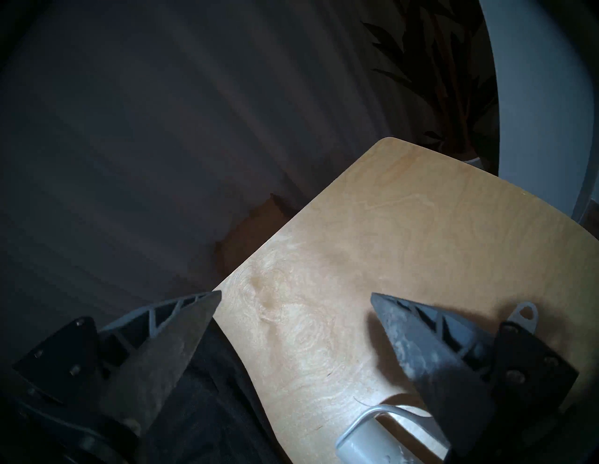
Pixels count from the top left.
point (305,108) z-depth = 874 millimetres.
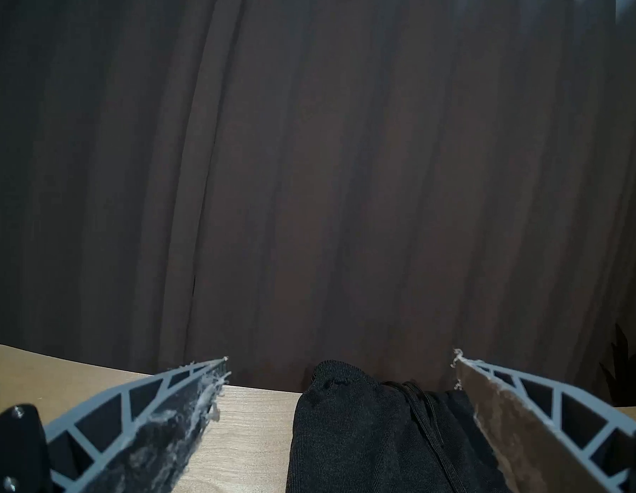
point (166,84) z-depth = 942 millimetres.
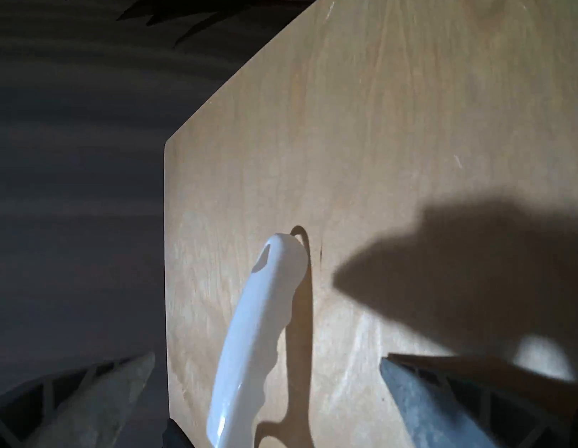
point (465,55) z-depth = 96 millimetres.
